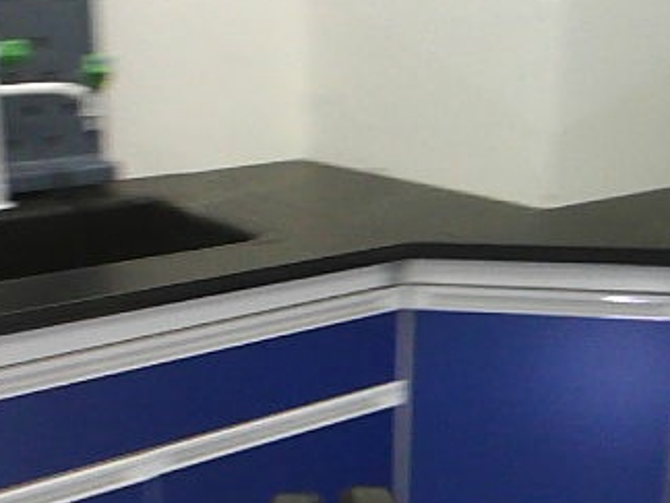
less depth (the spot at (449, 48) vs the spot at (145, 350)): The spot at (145, 350)
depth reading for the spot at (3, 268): 1.48 m
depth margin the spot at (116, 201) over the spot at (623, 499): 0.22 m
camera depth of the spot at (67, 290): 1.19 m
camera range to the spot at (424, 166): 1.84 m
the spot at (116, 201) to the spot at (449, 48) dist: 0.61 m
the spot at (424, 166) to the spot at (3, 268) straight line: 0.76 m
